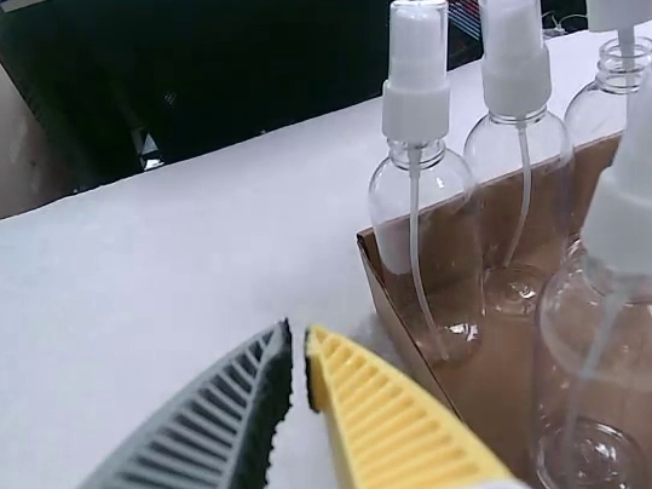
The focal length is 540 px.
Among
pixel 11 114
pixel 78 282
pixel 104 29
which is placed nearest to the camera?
pixel 78 282

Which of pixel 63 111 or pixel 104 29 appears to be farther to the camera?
pixel 63 111

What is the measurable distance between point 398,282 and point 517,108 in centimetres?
8.8

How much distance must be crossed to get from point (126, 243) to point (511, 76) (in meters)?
0.288

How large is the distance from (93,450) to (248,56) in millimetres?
437

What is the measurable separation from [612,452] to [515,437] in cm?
4.0

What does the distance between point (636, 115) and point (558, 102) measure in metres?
0.311

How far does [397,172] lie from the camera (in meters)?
0.200

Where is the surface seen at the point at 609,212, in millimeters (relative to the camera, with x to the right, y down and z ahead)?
(66, -7, 127)

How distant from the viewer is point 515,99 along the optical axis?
18.8 cm

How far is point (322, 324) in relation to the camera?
283 millimetres

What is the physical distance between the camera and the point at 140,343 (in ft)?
0.993

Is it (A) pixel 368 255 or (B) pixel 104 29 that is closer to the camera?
(A) pixel 368 255

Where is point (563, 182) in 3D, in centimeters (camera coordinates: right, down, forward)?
(9.8, -2.6, 22.5)

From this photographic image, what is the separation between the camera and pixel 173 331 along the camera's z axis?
0.999 ft

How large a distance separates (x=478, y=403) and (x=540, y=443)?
0.032 m

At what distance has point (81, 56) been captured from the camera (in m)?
1.500

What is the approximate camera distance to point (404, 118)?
7.21 inches

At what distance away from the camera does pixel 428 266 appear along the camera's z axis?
230mm

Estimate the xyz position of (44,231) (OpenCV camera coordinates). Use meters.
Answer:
(-0.215, -0.010, 0.418)

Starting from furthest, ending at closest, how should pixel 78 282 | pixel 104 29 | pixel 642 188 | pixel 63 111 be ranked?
pixel 63 111
pixel 104 29
pixel 78 282
pixel 642 188

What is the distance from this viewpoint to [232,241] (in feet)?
1.171
